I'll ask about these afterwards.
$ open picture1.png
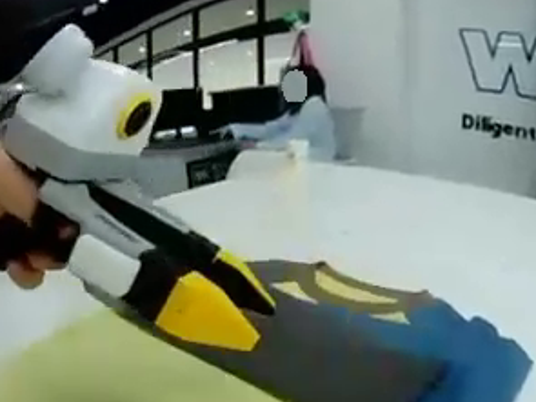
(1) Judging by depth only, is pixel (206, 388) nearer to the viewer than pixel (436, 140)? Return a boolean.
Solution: true
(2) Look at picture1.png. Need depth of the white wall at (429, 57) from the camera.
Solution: Roughly 244.0 centimeters.
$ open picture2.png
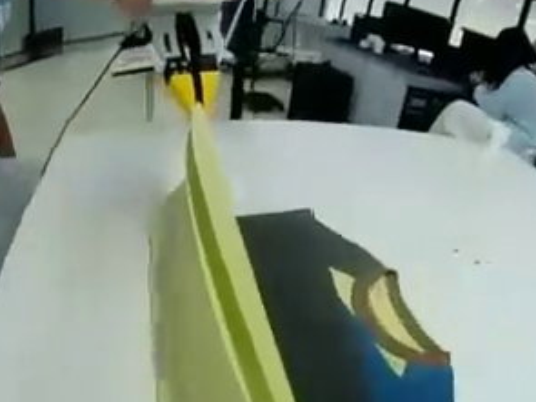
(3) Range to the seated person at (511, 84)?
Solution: It's about 172.2 centimeters away.
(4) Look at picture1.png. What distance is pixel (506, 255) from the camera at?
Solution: Its depth is about 45.0 centimeters.
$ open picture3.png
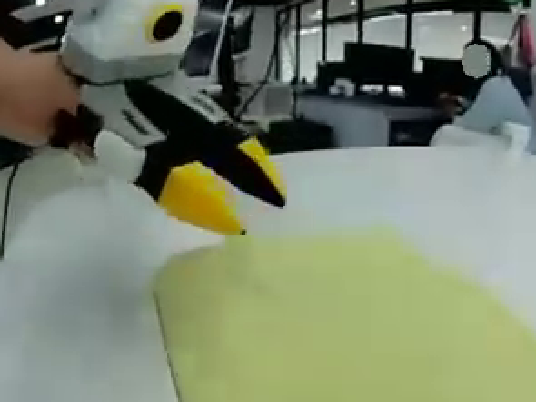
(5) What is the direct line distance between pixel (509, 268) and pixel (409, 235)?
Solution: 10.0 centimeters
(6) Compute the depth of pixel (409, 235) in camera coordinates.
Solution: I'd estimate 34.8 centimeters.
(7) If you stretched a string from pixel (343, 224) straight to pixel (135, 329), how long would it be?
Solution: 22.6 centimeters
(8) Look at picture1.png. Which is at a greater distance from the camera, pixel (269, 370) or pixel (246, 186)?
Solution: The more distant is pixel (246, 186).
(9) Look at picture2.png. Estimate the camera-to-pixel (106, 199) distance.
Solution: 51.5 centimeters.
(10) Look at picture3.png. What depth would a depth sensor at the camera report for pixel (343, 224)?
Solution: Roughly 37.6 centimeters.
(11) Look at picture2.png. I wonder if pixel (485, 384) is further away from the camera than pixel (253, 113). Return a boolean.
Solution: false
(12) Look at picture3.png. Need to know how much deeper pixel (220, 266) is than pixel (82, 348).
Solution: Pixel (220, 266) is 8.6 centimeters farther back.
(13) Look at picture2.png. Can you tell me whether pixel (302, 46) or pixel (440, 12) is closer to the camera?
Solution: That's pixel (440, 12).
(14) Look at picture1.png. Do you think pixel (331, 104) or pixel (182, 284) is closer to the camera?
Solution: Pixel (182, 284) is closest.
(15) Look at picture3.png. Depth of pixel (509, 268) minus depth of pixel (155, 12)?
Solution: It's 7.9 centimeters deeper.
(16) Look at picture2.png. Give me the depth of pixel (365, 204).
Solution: Close to 55.6 centimeters.
